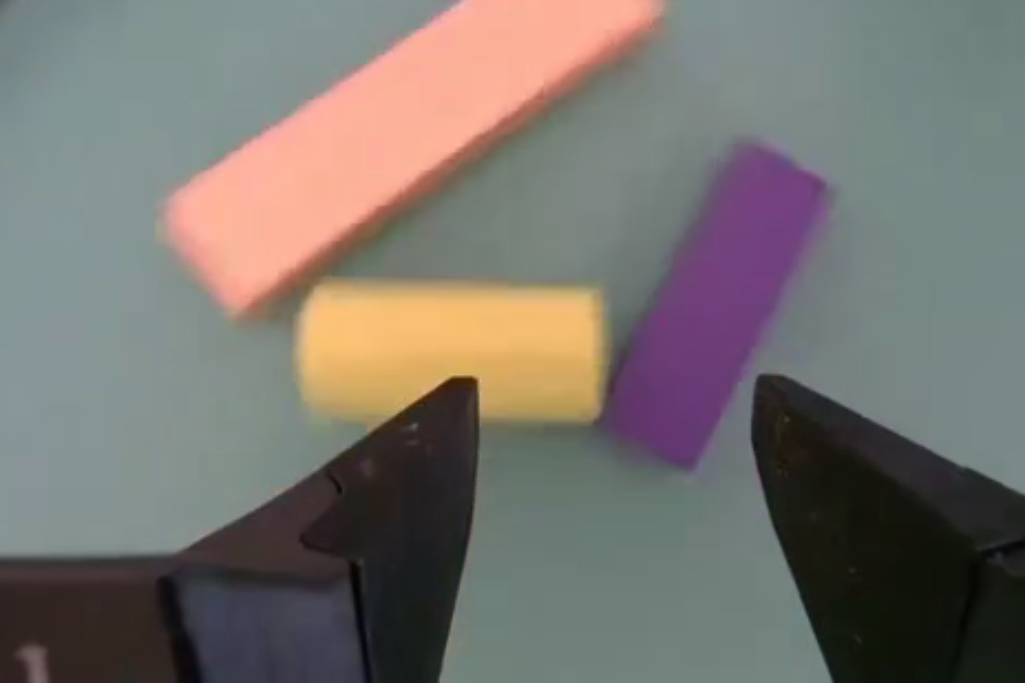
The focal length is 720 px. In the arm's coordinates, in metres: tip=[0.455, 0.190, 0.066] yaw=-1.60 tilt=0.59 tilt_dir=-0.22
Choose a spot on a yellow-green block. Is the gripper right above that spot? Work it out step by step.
Yellow-green block: pixel (451, 350)
Where the gripper would land: (562, 431)
Error right in the image: about -0.025 m
Error up in the image: about 0.014 m
Image right, in the arm's axes = (cos(yaw), sin(yaw)) = (cos(-1.60), sin(-1.60)) = (-0.029, -1.000)
Image up, in the arm's axes = (-sin(yaw), cos(yaw)) = (1.000, -0.029)
Move = error right * image right + error up * image up = -0.025 * (-0.029, -1.000) + 0.014 * (1.000, -0.029) = (0.015, 0.025) m
Target = tip + move = (0.455, 0.190) + (0.015, 0.025) = (0.470, 0.215) m
Length of the move = sqrt(0.015^2 + 0.025^2) = 0.029 m
Lined up (within 0.02 m)? 0.029 >= 0.02, so no
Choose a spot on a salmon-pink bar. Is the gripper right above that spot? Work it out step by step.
Salmon-pink bar: pixel (416, 113)
Where the gripper would land: (562, 431)
Error right in the image: about -0.035 m
Error up in the image: about 0.069 m
Image right, in the arm's axes = (cos(yaw), sin(yaw)) = (cos(-1.60), sin(-1.60)) = (-0.029, -1.000)
Image up, in the arm's axes = (-sin(yaw), cos(yaw)) = (1.000, -0.029)
Move = error right * image right + error up * image up = -0.035 * (-0.029, -1.000) + 0.069 * (1.000, -0.029) = (0.070, 0.033) m
Target = tip + move = (0.455, 0.190) + (0.070, 0.033) = (0.525, 0.223) m
Length of the move = sqrt(0.070^2 + 0.033^2) = 0.077 m
Lined up (within 0.02 m)? 0.077 >= 0.02, so no
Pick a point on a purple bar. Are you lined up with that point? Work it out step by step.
Purple bar: pixel (719, 299)
Where the gripper would land: (562, 431)
Error right in the image: about 0.033 m
Error up in the image: about 0.028 m
Image right, in the arm's axes = (cos(yaw), sin(yaw)) = (cos(-1.60), sin(-1.60)) = (-0.029, -1.000)
Image up, in the arm's axes = (-sin(yaw), cos(yaw)) = (1.000, -0.029)
Move = error right * image right + error up * image up = 0.033 * (-0.029, -1.000) + 0.028 * (1.000, -0.029) = (0.027, -0.034) m
Target = tip + move = (0.455, 0.190) + (0.027, -0.034) = (0.482, 0.156) m
Length of the move = sqrt(0.027^2 + (-0.034)^2) = 0.043 m
Lined up (within 0.02 m)? 0.043 >= 0.02, so no
